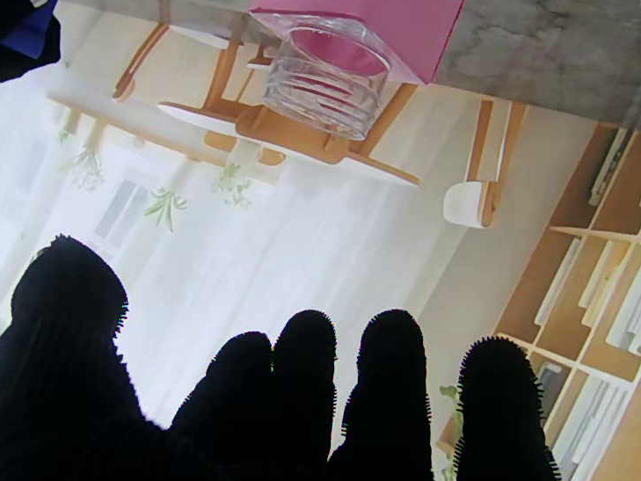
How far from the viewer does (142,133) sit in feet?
2.295

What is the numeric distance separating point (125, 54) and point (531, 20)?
2.014 feet

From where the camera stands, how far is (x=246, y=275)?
55.9 cm

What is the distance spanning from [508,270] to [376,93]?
0.326m

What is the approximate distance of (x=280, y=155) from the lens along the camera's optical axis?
0.597 meters

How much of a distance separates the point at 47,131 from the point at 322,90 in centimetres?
74.5

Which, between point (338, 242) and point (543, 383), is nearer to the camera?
point (543, 383)

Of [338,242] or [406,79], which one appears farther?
[338,242]

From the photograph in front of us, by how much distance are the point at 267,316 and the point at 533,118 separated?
13.41 inches

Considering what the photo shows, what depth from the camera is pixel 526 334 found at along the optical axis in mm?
444

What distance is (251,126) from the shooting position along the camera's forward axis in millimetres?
629

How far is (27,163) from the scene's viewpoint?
2.495ft

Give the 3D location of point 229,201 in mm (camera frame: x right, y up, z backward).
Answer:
(-116, 49, -603)

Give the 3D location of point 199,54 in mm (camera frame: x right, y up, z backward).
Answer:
(-179, 272, -702)

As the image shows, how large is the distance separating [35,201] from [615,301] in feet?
2.563

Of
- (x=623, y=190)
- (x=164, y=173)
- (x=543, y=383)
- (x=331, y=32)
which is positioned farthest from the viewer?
(x=164, y=173)

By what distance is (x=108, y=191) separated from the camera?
69.5 cm

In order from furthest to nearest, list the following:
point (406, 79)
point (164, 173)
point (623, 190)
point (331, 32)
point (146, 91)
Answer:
point (146, 91) → point (164, 173) → point (623, 190) → point (406, 79) → point (331, 32)

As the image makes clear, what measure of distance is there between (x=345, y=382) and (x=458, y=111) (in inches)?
12.21

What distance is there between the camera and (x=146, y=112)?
707mm

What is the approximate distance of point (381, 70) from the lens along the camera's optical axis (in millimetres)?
188

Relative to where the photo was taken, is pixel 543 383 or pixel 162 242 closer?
pixel 543 383

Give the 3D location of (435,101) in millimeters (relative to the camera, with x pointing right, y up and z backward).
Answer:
(124, 152, -552)
